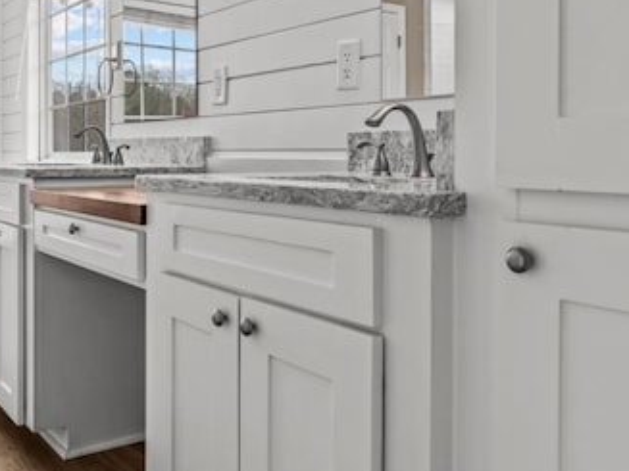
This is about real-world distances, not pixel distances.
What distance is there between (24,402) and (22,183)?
708 millimetres

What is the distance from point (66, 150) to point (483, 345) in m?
3.29

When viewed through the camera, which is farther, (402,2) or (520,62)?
(402,2)

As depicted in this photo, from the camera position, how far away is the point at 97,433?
2.41 meters

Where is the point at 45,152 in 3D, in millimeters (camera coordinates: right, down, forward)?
(-1526, -466, 4087)

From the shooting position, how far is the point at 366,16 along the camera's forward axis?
73.2 inches

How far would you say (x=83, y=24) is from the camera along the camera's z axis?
11.6 feet

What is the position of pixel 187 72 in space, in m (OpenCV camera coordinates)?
(-0.45, -0.58, 2.59)

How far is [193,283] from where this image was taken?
4.66 ft

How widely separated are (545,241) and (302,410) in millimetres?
480

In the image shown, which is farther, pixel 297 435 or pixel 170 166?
pixel 170 166

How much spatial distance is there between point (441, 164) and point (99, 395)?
5.54 ft

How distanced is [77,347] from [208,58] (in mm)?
1042

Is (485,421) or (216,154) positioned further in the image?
(216,154)

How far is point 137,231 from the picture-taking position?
1.67m

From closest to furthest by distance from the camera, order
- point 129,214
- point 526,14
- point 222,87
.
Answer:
point 526,14 → point 129,214 → point 222,87

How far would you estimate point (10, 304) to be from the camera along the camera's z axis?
241 centimetres

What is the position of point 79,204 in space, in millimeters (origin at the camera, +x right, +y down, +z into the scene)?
(-619, -80, 1921)

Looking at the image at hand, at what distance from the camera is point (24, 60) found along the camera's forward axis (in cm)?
418

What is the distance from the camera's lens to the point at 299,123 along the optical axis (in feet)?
6.94

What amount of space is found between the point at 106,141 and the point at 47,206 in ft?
3.45

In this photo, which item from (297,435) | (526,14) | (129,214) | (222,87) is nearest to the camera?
(526,14)

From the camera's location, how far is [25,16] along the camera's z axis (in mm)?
4124
